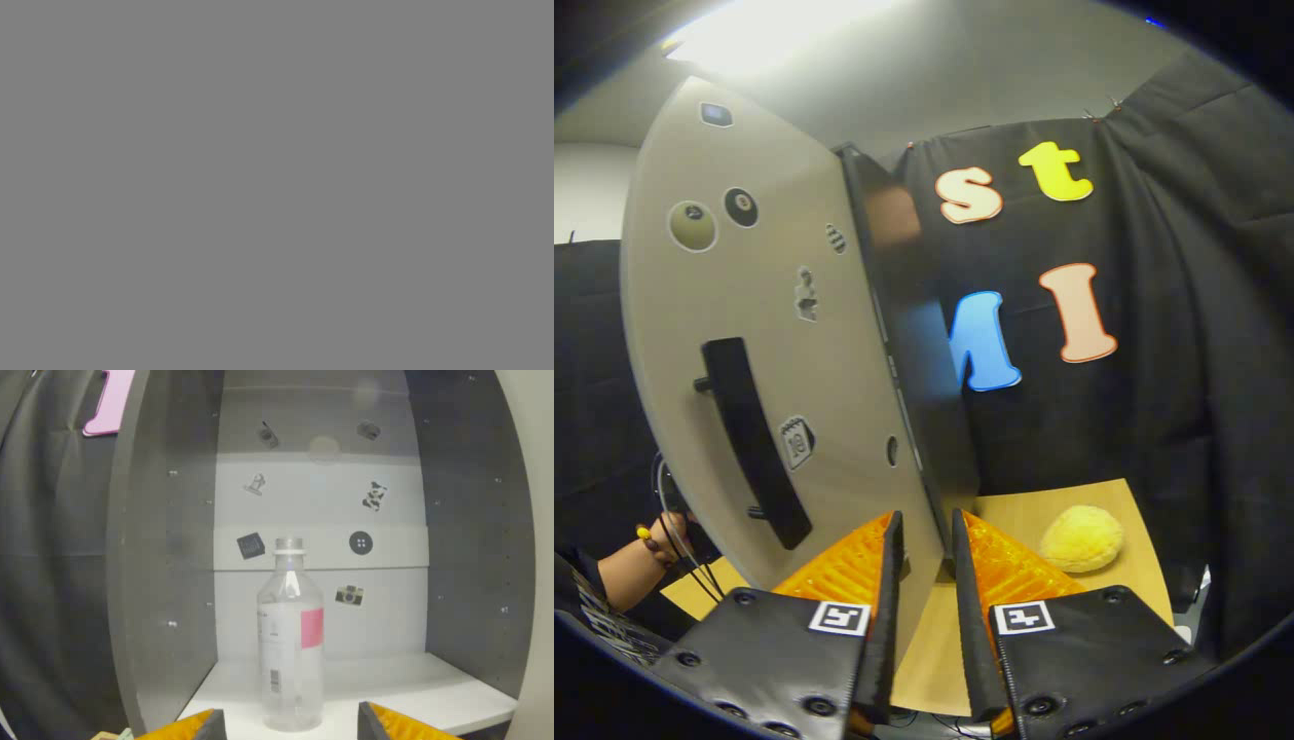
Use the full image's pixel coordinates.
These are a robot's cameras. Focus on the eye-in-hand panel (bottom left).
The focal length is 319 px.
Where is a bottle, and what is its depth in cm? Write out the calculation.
Location: (290, 638)
Endpoints: (258, 635), (323, 634)
Span in pixels = sqrt((323 - 258)^2 + (635 - 634)^2) = 65 px
True span ≈ 6.0 cm
Distance = focal length * true span / span in pixels = 319 * 6.0 / 65 = 29.4 cm
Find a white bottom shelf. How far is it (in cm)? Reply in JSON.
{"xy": [433, 692], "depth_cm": 33.5}
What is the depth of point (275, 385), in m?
0.570
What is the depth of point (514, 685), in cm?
26.4
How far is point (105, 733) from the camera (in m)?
0.678
